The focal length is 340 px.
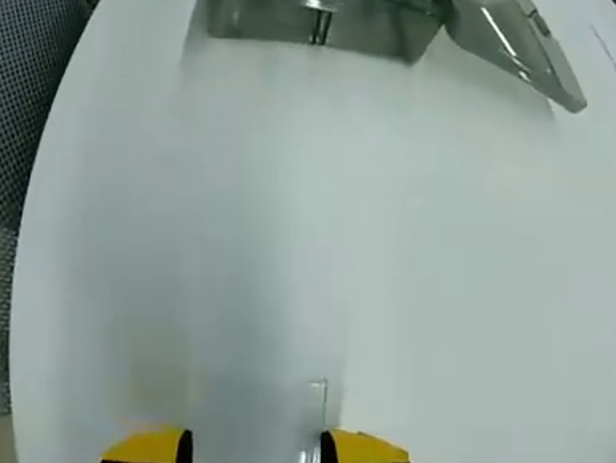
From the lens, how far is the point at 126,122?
0.432 ft

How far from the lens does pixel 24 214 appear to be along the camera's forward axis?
4.45 inches

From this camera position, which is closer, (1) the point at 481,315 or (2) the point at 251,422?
(2) the point at 251,422

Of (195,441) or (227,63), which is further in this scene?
(227,63)

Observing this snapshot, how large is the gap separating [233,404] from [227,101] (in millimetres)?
127

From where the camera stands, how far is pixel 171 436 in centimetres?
8.5

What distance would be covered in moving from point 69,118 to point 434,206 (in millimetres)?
176

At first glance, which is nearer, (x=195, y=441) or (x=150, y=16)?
(x=195, y=441)

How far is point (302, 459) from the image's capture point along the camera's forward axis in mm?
109

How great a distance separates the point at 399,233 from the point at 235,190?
2.72 inches

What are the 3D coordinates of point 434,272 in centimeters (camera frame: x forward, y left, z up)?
(13.6, -5.4, -1.6)

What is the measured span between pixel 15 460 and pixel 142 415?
0.270 ft

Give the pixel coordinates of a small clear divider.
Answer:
(296, 436)

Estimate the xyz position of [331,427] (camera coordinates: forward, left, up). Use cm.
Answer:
(11.4, -1.1, -7.4)

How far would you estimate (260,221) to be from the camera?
129 millimetres

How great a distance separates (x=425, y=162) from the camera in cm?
15.0

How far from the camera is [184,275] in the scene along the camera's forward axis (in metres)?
0.119

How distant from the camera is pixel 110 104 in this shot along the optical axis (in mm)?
133
